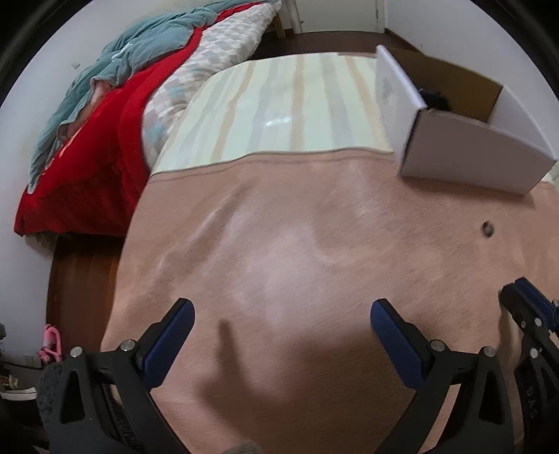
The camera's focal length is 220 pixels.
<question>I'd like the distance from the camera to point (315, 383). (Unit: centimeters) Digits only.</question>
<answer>11.2</answer>
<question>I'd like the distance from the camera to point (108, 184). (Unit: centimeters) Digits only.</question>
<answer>31.4</answer>
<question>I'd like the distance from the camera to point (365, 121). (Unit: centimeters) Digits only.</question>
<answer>18.0</answer>
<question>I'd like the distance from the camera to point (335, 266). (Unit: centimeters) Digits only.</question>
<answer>13.8</answer>
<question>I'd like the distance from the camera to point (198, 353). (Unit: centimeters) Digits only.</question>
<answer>13.1</answer>
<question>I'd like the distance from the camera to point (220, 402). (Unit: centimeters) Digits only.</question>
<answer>11.5</answer>
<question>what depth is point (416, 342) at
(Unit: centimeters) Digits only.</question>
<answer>6.7</answer>
